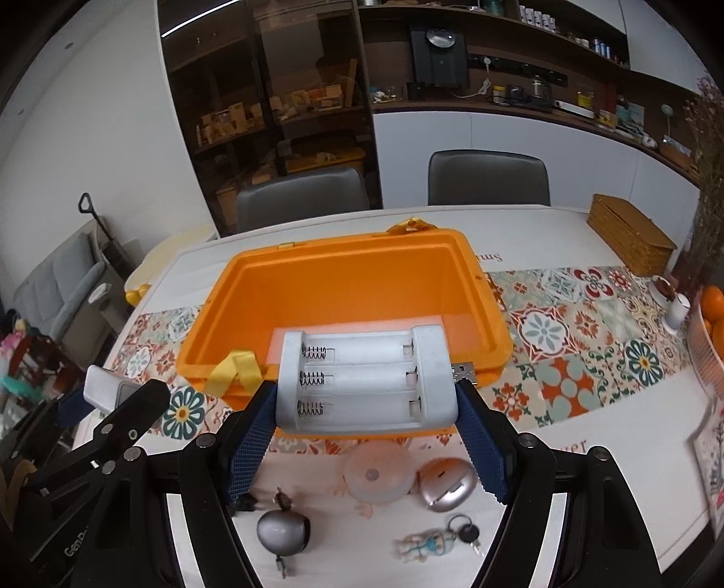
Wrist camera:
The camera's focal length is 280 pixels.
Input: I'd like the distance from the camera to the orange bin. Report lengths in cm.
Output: 34.2
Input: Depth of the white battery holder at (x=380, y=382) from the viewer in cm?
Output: 11.7
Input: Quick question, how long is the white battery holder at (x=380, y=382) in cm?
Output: 7.2
